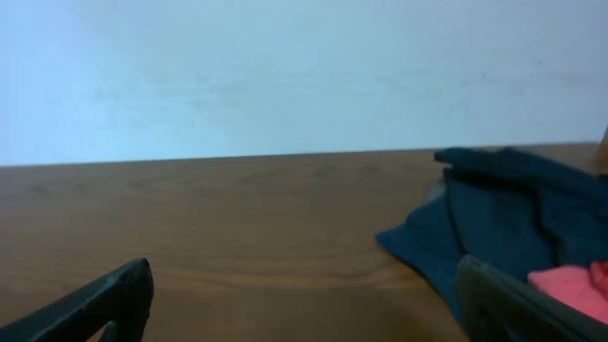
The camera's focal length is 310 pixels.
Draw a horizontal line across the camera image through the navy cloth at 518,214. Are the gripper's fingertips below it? yes
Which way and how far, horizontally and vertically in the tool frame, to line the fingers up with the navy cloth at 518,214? right: 8.8 inches, down: 4.1 inches
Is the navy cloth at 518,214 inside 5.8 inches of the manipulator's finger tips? no
